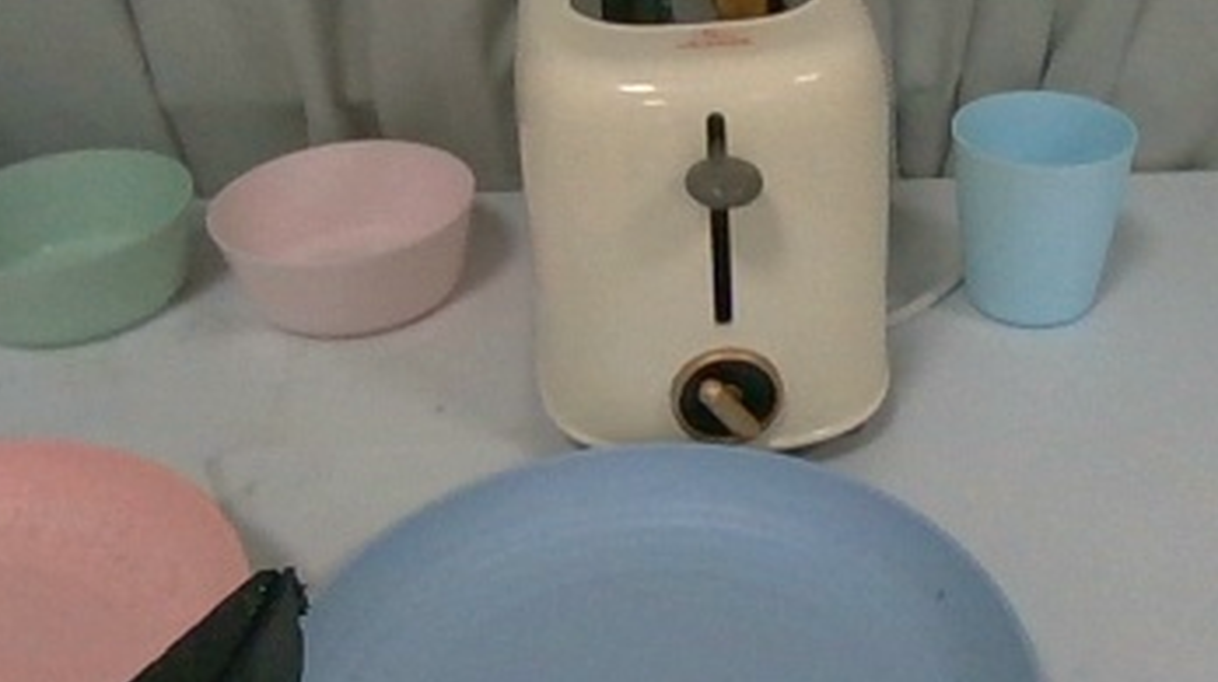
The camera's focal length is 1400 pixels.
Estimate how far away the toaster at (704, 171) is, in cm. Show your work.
True size ≈ 12.6 cm
Edge pixels: (523, 171), (887, 171)
Size in pixels = 887 − 523 = 364 px
Depth = focal length × true size / size in pixels = 1400 × 12.6 / 364 = 48.5 cm
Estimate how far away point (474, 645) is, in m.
0.454
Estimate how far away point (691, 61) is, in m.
0.453
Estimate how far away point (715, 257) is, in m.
0.467
